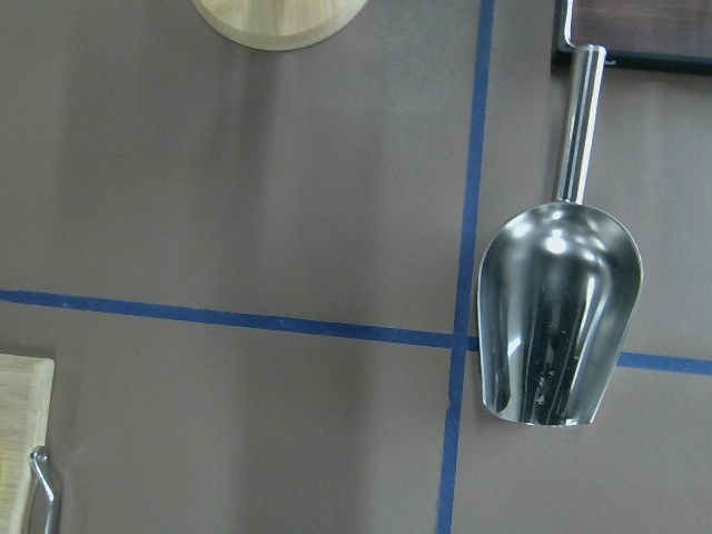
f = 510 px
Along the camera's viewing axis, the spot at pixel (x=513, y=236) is 0.320 m out.
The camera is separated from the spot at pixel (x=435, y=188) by 0.368 m.
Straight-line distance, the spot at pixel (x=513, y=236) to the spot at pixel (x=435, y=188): 0.073 m.
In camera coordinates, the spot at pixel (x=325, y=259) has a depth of 0.370 m.
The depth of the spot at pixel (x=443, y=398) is 0.356 m.
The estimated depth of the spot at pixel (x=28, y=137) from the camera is 0.394 m.
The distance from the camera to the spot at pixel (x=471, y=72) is 0.373 m.
